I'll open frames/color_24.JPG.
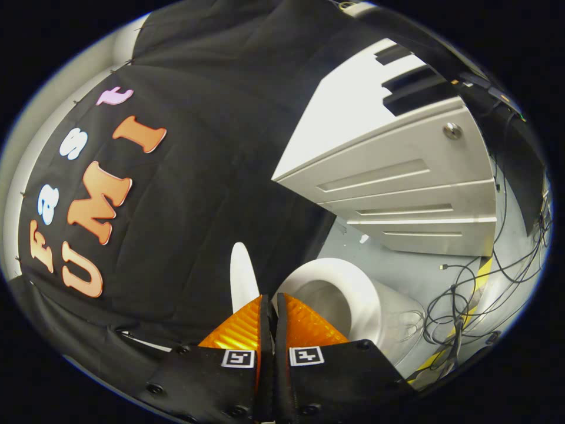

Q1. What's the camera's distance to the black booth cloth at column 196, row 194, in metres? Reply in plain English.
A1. From the lens, the black booth cloth at column 196, row 194 is about 0.885m away.

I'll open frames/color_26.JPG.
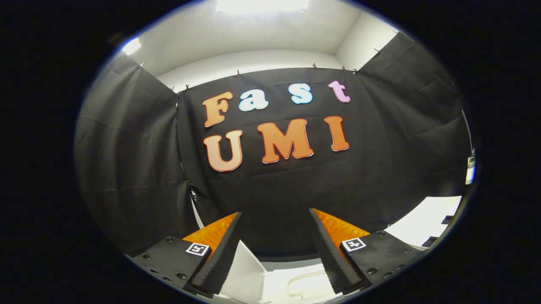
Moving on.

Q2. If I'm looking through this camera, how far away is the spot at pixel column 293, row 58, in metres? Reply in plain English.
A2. In this image, the depth of the spot at pixel column 293, row 58 is roughly 1.176m.

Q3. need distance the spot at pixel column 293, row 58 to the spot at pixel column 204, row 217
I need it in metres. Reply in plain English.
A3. The 3D distance between the spot at pixel column 293, row 58 and the spot at pixel column 204, row 217 comes to 2.130m.

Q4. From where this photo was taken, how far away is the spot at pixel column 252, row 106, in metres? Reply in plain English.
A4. In camera coordinates, the spot at pixel column 252, row 106 has a depth of 1.059m.

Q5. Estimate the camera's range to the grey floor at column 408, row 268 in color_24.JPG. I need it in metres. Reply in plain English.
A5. In camera coordinates, the grey floor at column 408, row 268 in color_24.JPG has a depth of 0.631m.

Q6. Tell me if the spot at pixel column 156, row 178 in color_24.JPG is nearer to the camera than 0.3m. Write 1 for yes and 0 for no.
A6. 0

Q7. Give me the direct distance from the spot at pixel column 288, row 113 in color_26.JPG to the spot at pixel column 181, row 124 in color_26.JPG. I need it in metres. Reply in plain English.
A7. The spot at pixel column 181, row 124 in color_26.JPG lies at a distance from the spot at pixel column 288, row 113 in color_26.JPG of about 0.969m.

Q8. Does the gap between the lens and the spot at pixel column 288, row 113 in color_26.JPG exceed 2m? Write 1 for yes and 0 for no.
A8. 0

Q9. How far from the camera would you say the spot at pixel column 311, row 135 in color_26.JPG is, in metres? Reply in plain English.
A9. Seen from the camera, the spot at pixel column 311, row 135 in color_26.JPG lies at a depth of 1.013m.

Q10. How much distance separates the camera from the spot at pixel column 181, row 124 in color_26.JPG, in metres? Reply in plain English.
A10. Measured from the camera, the spot at pixel column 181, row 124 in color_26.JPG is 1.048m away.

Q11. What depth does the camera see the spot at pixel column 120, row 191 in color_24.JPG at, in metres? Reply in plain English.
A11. In camera coordinates, the spot at pixel column 120, row 191 in color_24.JPG has a depth of 0.692m.

